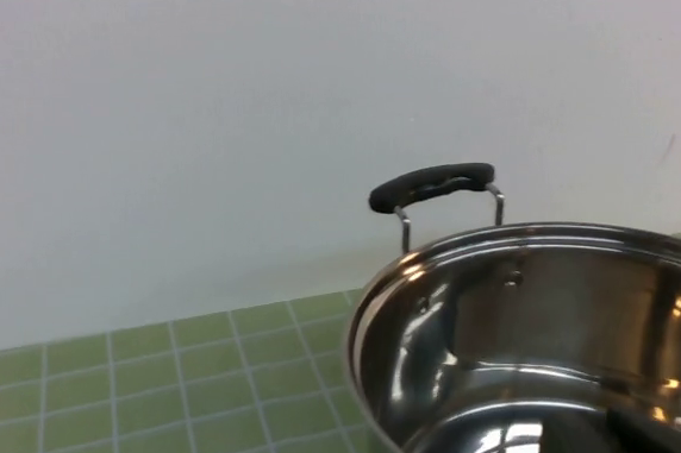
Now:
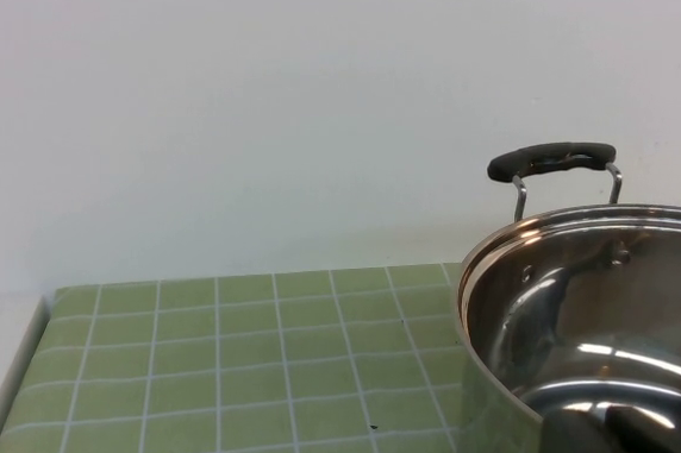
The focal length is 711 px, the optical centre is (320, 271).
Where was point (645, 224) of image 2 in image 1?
[528, 243]
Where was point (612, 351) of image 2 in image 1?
[515, 368]
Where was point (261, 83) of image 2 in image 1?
[131, 127]
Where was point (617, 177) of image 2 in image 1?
[498, 197]
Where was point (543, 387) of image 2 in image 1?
[448, 419]
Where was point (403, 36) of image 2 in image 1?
[274, 67]
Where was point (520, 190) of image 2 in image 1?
[404, 221]
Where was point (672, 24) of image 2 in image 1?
[539, 34]
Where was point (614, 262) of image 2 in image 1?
[508, 283]
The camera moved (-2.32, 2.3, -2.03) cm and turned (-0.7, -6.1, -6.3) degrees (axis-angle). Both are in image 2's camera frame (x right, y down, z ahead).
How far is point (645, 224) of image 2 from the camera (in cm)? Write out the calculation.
Match in image 1: (528, 243)
Lens distortion: small
Corrected for the turn = (528, 243) rotated by (0.7, 6.1, 6.3) degrees = (616, 261)
Parallax in y = 261 − 224 = 37 px
Pixels from centre = 261 − 271 = -10 px
Depth = (focal length × move down − pixels from centre × move ahead) ÷ parallax = (711 × 2.3 − (-10) × (-2.03)) ÷ 37 = (1635.3 − 20.3) ÷ 37 = 1615 ÷ 37 = 43.6 cm
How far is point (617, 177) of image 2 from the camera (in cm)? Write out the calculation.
Match in image 1: (498, 197)
Lens distortion: small
Corrected for the turn = (498, 197) rotated by (0.7, 6.1, 6.3) degrees = (589, 211)
Parallax in y = 211 − 177 = 34 px
Pixels from centre = 211 − 271 = -60 px
Depth = (focal length × move down − pixels from centre × move ahead) ÷ parallax = (711 × 2.3 − (-60) × (-2.03)) ÷ 34 = (1635.3 − 121.8) ÷ 34 = 1513.5 ÷ 34 = 44.5 cm
